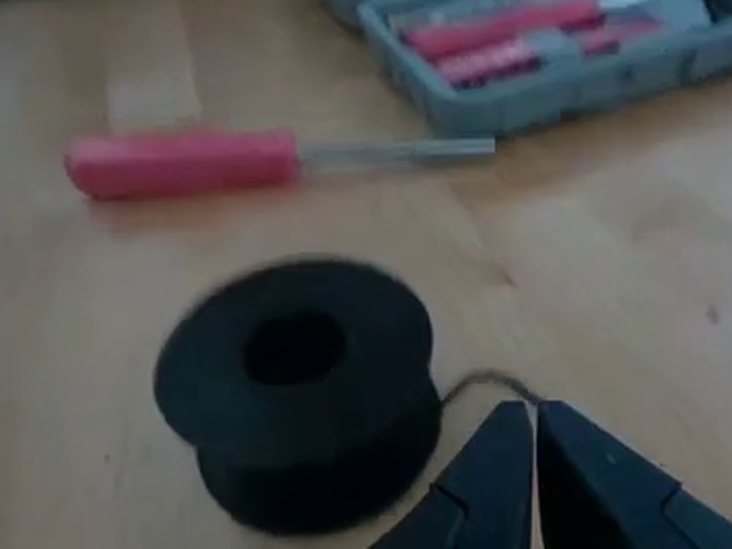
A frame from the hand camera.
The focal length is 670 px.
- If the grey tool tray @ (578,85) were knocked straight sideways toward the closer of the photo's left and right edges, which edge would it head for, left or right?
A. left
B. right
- B. right
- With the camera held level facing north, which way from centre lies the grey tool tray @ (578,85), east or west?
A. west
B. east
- B. east
